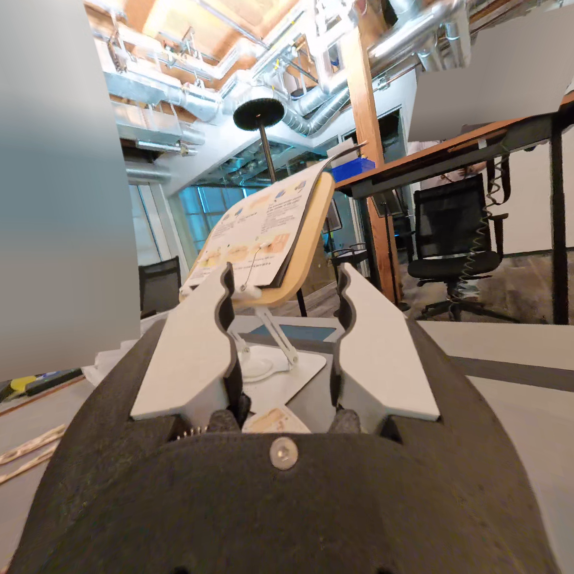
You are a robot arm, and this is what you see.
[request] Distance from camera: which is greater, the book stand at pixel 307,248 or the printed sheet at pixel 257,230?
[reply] The printed sheet is more distant.
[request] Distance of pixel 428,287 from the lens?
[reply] The depth is 2.96 meters.
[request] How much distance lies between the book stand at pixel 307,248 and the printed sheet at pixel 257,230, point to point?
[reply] It's about 0.14 meters.
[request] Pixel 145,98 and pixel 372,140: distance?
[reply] Looks like 2.58 meters.
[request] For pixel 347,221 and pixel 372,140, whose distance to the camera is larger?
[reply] That would be pixel 347,221.
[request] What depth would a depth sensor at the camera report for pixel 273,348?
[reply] That's 0.54 meters.
